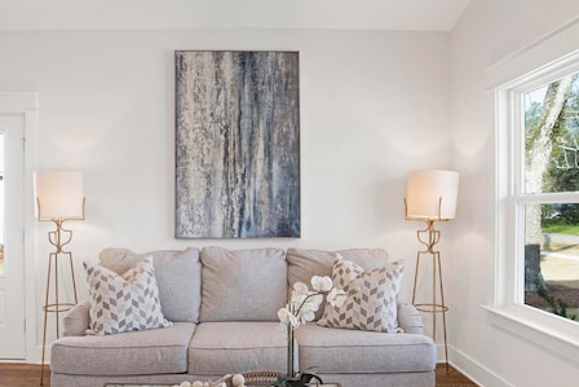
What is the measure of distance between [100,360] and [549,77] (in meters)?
3.04

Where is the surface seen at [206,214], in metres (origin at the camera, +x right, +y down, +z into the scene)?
(-0.65, 0.16, 3.59)

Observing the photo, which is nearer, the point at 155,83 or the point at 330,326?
the point at 330,326

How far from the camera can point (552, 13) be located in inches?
108

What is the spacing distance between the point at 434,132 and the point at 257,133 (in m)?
1.41

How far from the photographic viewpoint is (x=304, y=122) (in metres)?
3.77

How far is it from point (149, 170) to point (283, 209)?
1.10 meters

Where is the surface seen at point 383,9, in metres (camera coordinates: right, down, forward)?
(0.69, -1.37, 3.69)

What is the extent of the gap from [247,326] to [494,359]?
1.66m

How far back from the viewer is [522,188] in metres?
3.20

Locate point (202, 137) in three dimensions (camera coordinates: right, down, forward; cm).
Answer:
(-68, -43, 362)

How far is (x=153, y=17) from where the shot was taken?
3.55 metres

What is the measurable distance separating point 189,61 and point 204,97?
0.31 m

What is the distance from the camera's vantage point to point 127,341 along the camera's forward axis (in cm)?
258

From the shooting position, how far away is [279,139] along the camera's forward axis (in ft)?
12.1

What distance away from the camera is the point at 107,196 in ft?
11.7

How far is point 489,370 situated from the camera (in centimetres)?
327

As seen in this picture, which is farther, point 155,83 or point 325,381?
point 155,83

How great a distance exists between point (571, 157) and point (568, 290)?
74 cm

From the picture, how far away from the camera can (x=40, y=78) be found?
3574 millimetres

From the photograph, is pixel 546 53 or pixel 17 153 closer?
pixel 546 53
